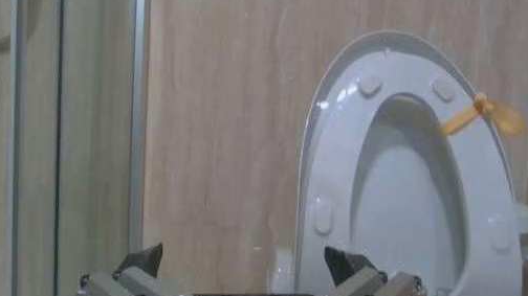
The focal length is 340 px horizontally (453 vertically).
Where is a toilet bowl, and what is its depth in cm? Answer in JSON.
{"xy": [401, 194], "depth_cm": 67.9}
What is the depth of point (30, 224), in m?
0.548
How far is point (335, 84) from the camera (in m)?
0.668
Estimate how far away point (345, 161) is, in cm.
62.2
